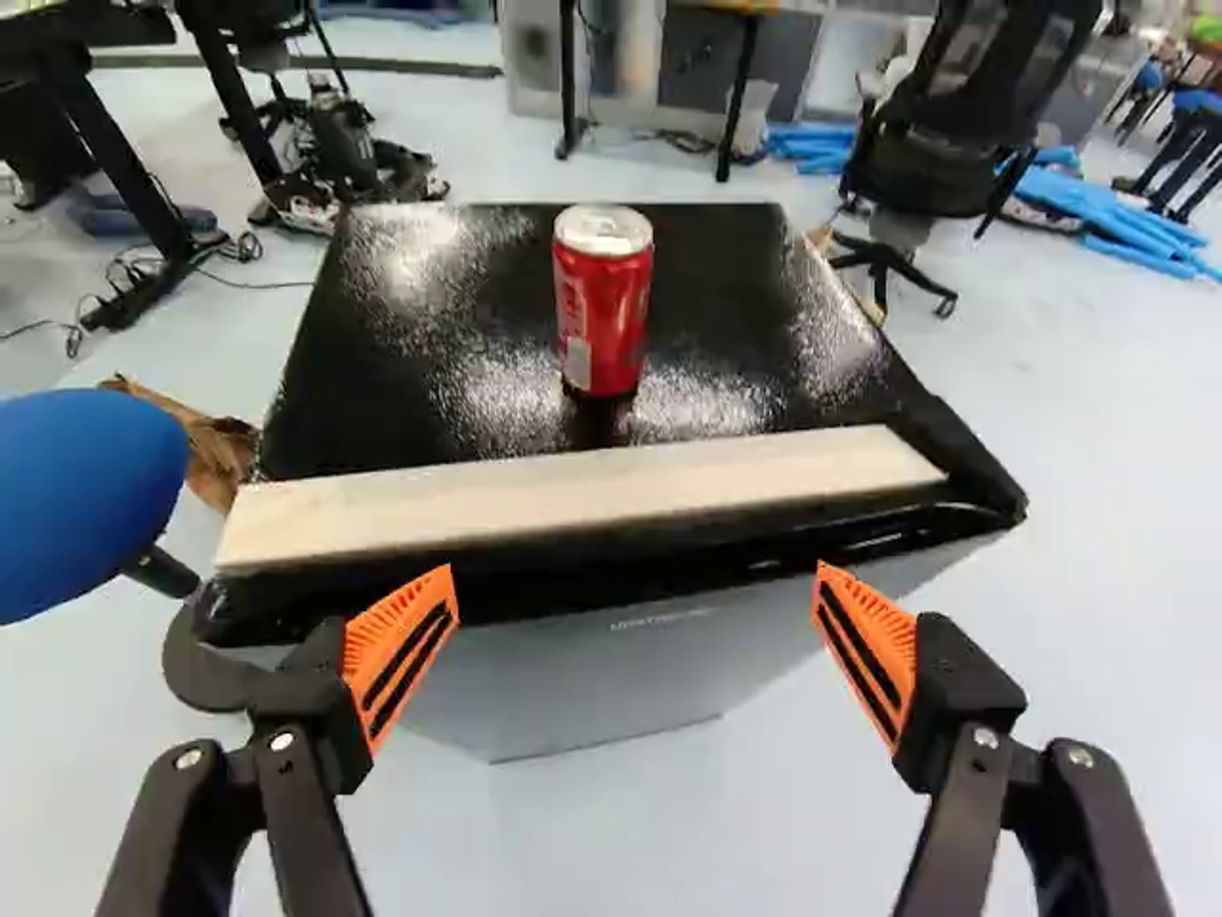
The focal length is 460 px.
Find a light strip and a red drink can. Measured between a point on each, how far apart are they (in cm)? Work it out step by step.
Light strip: pixel (575, 497), depth: about 27.5 cm
Red drink can: pixel (602, 308), depth: about 27.5 cm
Gap across the image: about 11.6 cm
Depth gap = 27.5 - 27.5 = 0.0 cm
Total distance = sqrt(gap across the image^2 + depth gap^2) = sqrt(11.6^2 + 0.0^2) = 11.6 cm
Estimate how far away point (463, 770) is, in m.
0.838
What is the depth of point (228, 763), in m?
0.103
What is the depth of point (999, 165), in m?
1.448
